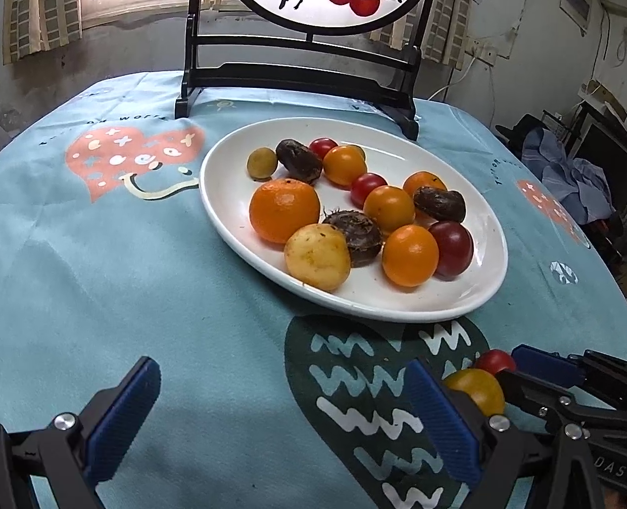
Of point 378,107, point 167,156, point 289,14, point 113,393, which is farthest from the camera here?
point 378,107

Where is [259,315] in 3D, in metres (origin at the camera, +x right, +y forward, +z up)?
(-0.030, 0.166, -0.034)

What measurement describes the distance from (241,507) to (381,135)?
350 millimetres

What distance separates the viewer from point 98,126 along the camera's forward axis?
27.9cm

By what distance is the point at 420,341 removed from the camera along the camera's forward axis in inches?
7.02

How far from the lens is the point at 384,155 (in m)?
0.319

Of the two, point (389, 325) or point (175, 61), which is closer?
point (389, 325)

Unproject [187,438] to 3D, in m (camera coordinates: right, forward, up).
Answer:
(-0.056, 0.113, -0.085)

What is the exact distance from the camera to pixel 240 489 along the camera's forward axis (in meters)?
0.102

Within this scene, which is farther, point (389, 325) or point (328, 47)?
point (328, 47)

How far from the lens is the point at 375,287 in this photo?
0.194 m

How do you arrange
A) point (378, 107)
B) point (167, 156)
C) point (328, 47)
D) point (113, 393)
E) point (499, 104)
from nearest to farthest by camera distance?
1. point (113, 393)
2. point (167, 156)
3. point (328, 47)
4. point (378, 107)
5. point (499, 104)

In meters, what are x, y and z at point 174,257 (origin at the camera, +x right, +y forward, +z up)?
(-0.089, 0.181, -0.001)

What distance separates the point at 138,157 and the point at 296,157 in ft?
0.515

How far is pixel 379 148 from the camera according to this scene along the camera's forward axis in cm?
32.2

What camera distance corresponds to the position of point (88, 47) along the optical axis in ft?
2.175

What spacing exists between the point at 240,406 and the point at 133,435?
63mm

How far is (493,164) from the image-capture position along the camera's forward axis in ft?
1.405

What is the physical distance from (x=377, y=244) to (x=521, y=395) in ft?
0.428

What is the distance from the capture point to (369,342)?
0.564ft

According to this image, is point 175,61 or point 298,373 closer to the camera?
point 298,373

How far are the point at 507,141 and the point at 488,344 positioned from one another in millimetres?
1276

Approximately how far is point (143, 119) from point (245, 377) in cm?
34.4
